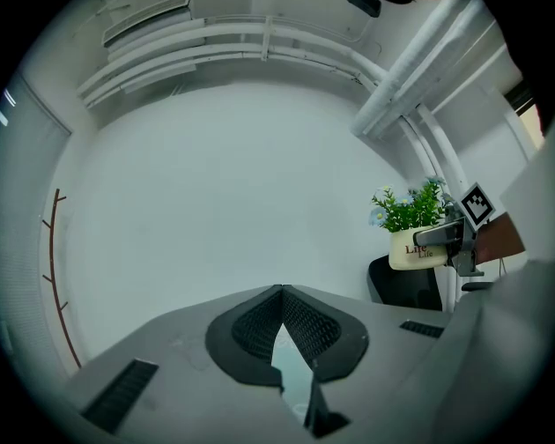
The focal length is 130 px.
The depth of the surface at x=306, y=98 is 87.0 centimetres.
The depth of the surface at x=201, y=163 is 61.8 centimetres.
The depth of the surface at x=159, y=189 is 55.3 centimetres.
